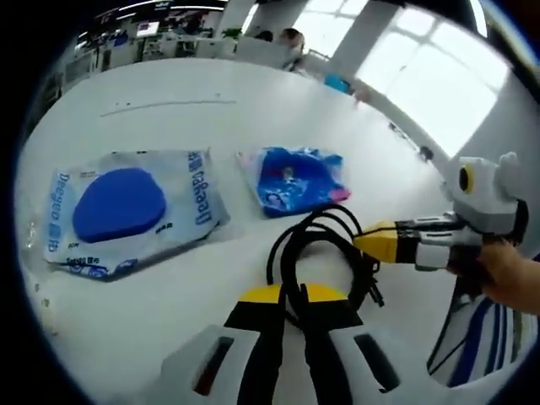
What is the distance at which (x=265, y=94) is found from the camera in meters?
0.397

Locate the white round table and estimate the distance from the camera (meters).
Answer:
(169, 85), 0.278 meters

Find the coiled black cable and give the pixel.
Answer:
[325, 256]

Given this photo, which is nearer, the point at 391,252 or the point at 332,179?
the point at 391,252

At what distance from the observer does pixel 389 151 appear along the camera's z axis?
53.1 centimetres

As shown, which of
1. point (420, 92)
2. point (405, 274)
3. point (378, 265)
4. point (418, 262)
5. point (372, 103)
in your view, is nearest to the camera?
point (418, 262)

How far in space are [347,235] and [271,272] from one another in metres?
0.109

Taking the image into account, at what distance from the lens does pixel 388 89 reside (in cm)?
164.6

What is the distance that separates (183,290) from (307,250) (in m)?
0.119

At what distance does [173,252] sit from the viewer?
12.0 cm

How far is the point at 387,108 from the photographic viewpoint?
1725mm

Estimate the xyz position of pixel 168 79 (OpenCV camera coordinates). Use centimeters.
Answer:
(-31.6, -33.9, 29.9)

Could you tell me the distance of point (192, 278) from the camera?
116 mm

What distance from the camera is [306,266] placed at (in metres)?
0.162

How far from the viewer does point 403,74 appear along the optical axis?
1.387 metres

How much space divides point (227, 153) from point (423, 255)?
24.0 centimetres

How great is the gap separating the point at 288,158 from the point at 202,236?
5.00 inches

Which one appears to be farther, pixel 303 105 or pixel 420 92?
pixel 420 92

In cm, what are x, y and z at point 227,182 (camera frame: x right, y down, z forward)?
(-6.5, -2.8, 18.4)
